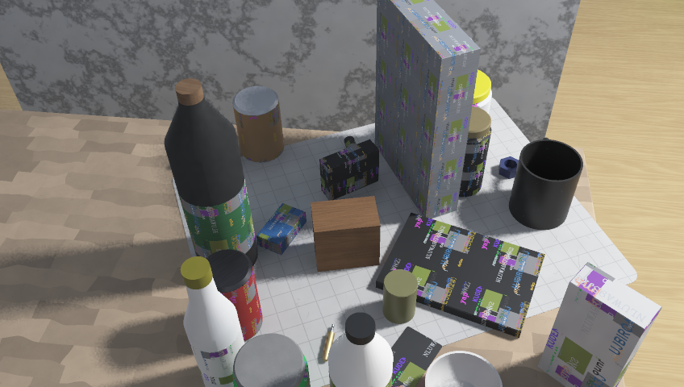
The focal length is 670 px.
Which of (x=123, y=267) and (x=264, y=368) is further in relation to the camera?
(x=123, y=267)

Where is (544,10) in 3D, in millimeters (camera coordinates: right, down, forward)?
(394, -357, 1308)

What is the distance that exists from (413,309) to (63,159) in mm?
660

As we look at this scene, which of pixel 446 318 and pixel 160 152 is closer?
pixel 446 318

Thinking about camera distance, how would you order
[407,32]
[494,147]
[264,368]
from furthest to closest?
1. [494,147]
2. [407,32]
3. [264,368]

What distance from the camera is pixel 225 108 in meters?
1.596

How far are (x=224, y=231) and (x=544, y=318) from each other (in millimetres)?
444

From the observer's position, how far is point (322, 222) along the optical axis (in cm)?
91.5

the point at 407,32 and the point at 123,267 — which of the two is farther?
the point at 123,267

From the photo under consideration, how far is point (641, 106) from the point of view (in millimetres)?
2159

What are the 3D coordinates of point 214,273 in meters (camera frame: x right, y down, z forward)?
(-0.156, 0.098, 0.817)

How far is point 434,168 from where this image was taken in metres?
0.949

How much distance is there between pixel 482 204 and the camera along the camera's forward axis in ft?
3.443

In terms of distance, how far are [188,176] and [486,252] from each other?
435mm

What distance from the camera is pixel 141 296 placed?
0.946 m

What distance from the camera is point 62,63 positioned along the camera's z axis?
155.9 cm

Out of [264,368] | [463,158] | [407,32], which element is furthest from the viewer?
[463,158]

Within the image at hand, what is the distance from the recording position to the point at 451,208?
103.2cm

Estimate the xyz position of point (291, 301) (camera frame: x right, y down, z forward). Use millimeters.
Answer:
(-70, 151, 932)

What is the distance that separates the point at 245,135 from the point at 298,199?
0.449ft

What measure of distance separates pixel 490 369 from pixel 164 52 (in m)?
1.040

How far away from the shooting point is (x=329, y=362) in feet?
2.307

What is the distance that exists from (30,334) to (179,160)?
342 mm
